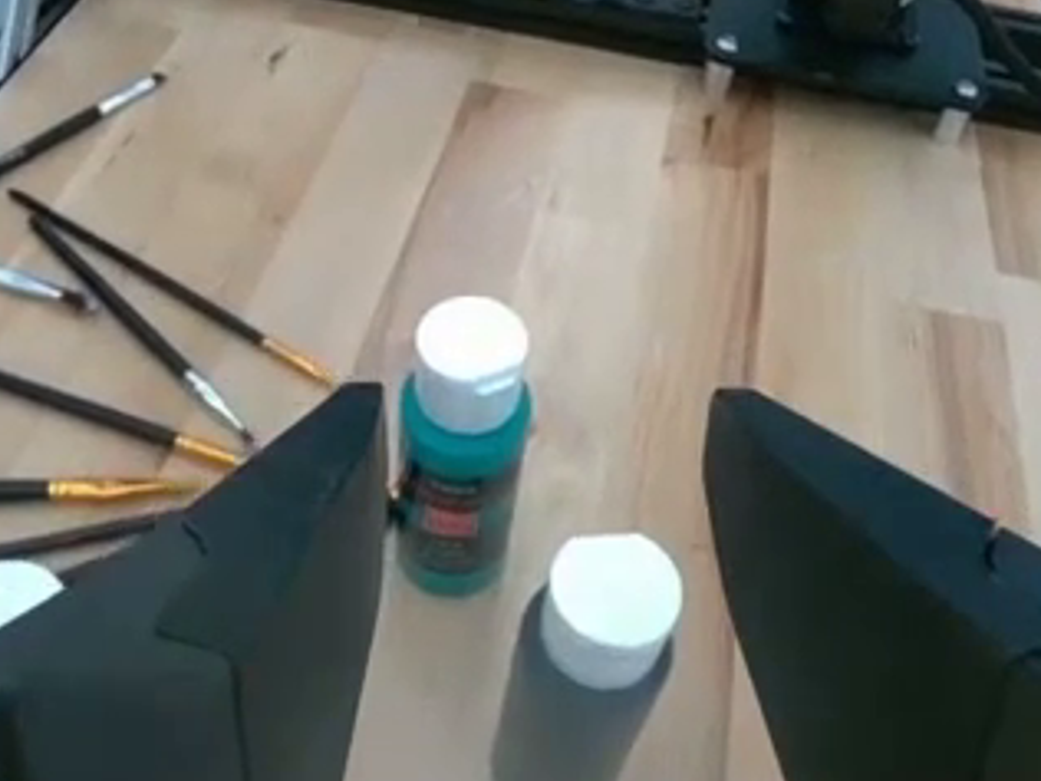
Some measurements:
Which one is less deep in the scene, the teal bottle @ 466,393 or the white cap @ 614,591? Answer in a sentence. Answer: That would be the white cap.
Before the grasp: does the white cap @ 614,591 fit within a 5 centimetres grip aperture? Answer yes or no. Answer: Yes
